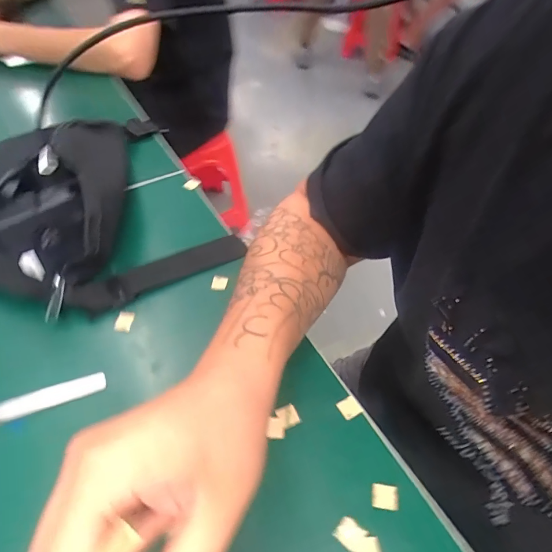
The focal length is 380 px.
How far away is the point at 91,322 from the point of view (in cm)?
37.0

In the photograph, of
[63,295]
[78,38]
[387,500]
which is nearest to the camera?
[387,500]

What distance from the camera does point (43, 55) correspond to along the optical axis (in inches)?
32.19

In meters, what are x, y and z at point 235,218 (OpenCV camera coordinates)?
(-0.153, -0.217, 1.431)

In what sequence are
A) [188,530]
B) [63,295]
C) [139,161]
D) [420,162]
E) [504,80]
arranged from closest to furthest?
1. [188,530]
2. [504,80]
3. [420,162]
4. [63,295]
5. [139,161]

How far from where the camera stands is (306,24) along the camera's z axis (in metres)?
2.334

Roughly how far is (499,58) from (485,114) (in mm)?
26

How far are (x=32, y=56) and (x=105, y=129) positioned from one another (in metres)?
0.504

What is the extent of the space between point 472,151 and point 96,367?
35.2cm

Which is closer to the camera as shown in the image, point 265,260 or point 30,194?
point 265,260

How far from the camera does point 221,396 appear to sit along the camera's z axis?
0.195 m

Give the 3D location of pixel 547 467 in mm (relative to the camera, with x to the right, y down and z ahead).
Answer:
(160, 113, 224)

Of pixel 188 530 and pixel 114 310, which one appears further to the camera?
pixel 114 310

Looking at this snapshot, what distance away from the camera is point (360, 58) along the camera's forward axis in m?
2.546

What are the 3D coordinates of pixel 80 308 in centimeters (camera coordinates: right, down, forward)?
(-18.5, 3.1, 36.1)

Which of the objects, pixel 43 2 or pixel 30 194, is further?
pixel 43 2

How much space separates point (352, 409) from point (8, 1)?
1.336 m

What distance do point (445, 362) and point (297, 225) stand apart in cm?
16.1

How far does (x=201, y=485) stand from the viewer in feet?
0.548

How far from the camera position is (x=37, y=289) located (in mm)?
361

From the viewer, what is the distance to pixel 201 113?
1.077 m

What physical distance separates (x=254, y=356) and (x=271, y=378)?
1.6 centimetres

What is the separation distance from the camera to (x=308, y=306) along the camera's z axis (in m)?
0.295
